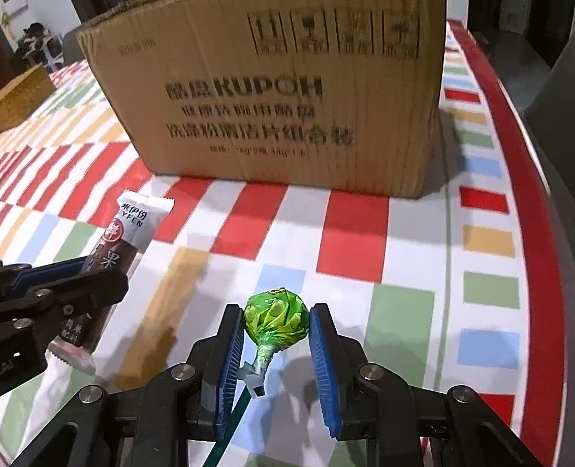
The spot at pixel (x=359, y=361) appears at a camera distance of 9 centimetres.
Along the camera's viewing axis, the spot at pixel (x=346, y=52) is 13 centimetres out.
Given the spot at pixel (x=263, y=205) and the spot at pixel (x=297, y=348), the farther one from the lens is the spot at pixel (x=263, y=205).
